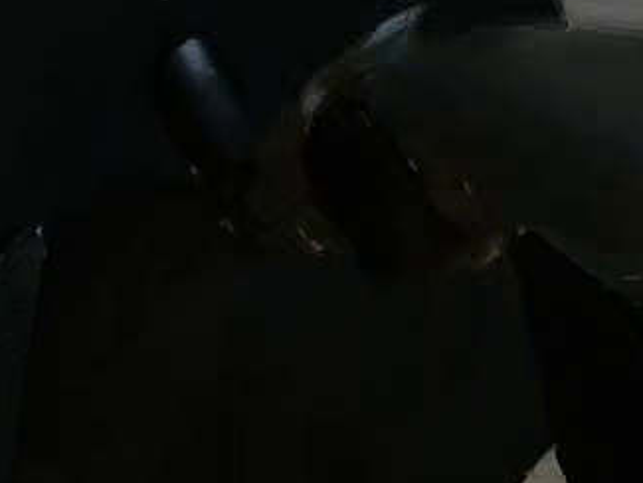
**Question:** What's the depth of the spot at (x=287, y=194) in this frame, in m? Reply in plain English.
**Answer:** Along the camera's viewing axis, the spot at (x=287, y=194) is 0.407 m out.

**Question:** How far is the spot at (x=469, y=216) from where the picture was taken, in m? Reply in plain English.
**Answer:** The range from the camera to the spot at (x=469, y=216) is 0.244 m.

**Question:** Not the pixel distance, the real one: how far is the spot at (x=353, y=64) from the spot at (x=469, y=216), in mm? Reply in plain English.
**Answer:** The estimated distance from the spot at (x=469, y=216) to the spot at (x=353, y=64) is 103 mm.

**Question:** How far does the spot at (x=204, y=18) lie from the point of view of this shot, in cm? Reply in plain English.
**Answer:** Relative to the camera, the spot at (x=204, y=18) sits at a depth of 63.2 cm.

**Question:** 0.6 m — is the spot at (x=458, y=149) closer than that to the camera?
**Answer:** yes

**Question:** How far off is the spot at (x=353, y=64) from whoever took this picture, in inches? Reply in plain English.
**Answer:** From the viewpoint of this photo, the spot at (x=353, y=64) is 12.6 in away.

